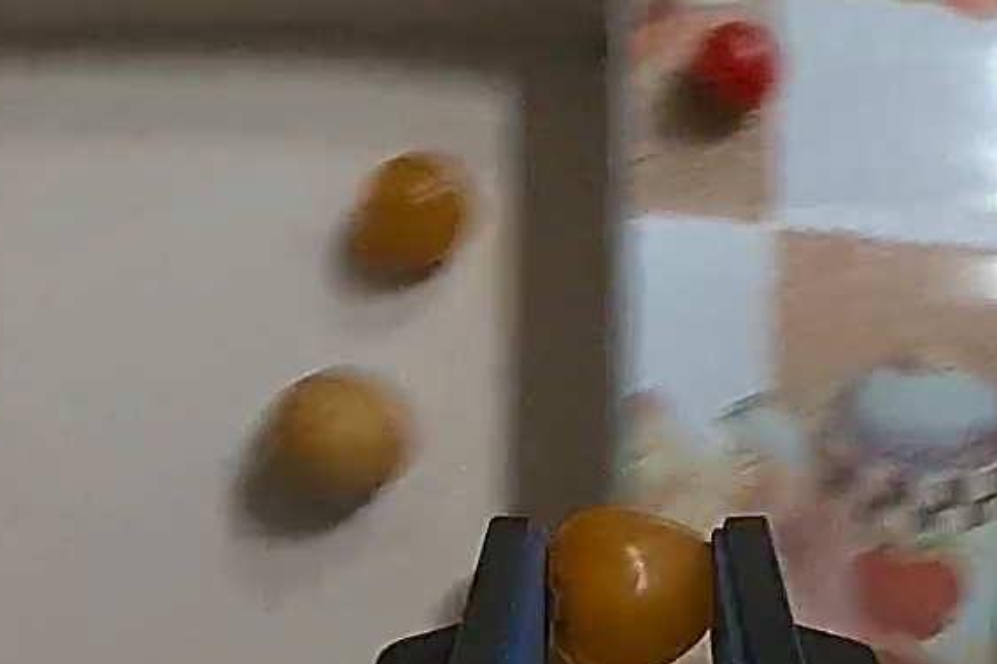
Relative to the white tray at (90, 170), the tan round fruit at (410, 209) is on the right in the image.
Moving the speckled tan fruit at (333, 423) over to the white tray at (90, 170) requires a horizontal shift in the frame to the left.
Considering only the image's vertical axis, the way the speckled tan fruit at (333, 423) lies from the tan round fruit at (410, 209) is down.
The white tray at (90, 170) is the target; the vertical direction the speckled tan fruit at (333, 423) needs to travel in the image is up.
